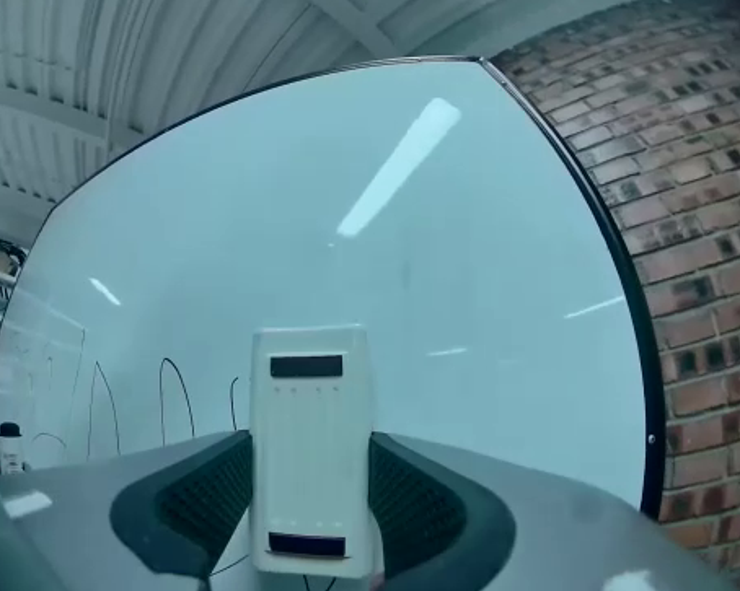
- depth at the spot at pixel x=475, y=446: 10.9 centimetres
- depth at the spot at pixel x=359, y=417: 9.2 centimetres
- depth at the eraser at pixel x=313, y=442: 8.6 centimetres
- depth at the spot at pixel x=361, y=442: 8.9 centimetres
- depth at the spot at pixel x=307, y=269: 15.7 centimetres
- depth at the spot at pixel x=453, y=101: 24.1 centimetres
